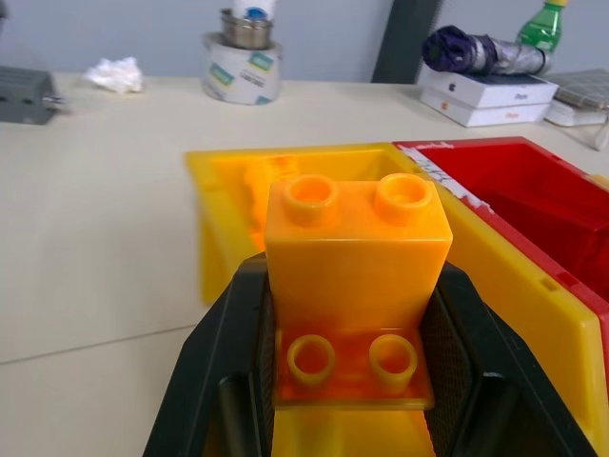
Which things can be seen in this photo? In view are a dark gripper, orange toy bricks, a yellow bin, a red bin, a roll of tape, a crumpled white tissue, white boxes, a rolled-up dark item and a green bottle on a pale table.
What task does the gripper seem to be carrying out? It seems to be picking a toy block out of a bin or placing it into one.
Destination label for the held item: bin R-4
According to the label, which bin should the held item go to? The held item should go to bin R-4.
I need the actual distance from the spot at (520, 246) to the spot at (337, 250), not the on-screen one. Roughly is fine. roughly 5 inches
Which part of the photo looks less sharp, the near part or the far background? The far background
